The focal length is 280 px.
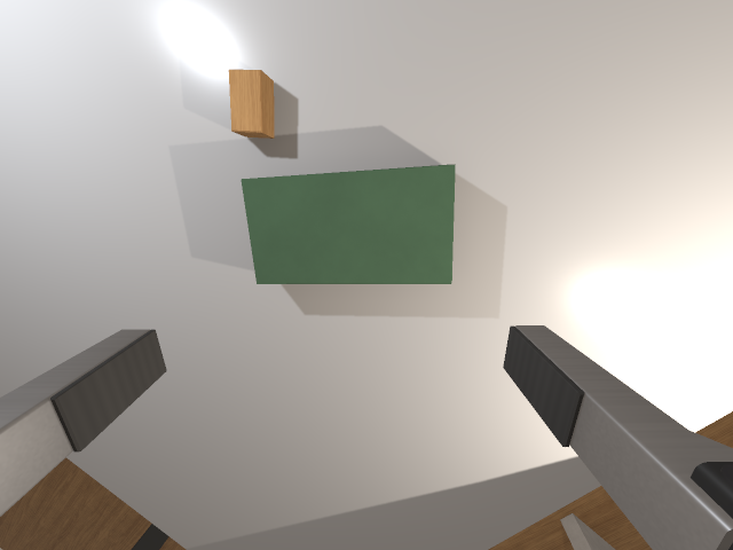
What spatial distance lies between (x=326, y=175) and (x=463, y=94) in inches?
7.08

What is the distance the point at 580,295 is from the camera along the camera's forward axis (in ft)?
1.14

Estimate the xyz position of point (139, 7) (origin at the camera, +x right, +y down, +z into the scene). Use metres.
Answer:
(-0.282, -0.332, 0.342)

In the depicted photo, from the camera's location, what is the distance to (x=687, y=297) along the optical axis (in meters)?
0.33

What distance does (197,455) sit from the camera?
523 millimetres

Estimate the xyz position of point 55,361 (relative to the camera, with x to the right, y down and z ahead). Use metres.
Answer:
(-0.586, 0.163, 0.519)

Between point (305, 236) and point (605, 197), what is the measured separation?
35.0 centimetres

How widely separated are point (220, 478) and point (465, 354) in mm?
523

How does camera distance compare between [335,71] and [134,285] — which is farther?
[134,285]

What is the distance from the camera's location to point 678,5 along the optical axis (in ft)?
0.87

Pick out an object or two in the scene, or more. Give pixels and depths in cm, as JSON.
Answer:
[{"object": "block", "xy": [252, 103], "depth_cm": 31.8}, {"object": "box", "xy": [353, 226], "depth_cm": 32.0}]

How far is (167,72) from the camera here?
0.36 meters

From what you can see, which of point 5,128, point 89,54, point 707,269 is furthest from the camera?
point 5,128

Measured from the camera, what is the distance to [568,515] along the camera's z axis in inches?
57.96

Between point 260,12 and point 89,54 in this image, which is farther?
point 89,54

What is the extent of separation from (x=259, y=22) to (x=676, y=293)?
1.939 feet

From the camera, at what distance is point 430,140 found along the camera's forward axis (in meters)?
0.33

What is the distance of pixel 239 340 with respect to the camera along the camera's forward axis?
1.452 feet
